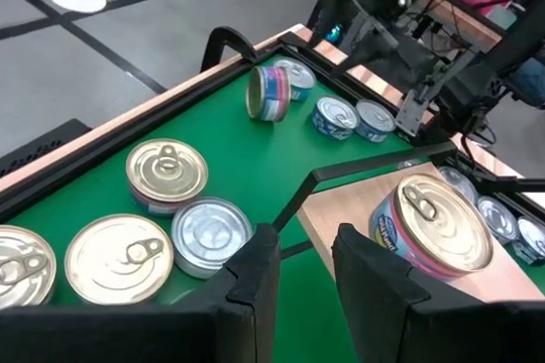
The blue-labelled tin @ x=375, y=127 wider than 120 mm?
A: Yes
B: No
B
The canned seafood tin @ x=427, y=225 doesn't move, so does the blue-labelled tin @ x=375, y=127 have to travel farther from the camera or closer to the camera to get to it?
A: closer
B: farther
A
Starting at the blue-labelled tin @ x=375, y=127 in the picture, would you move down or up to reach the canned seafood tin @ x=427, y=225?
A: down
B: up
A
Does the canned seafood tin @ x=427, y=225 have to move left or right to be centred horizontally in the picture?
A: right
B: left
B
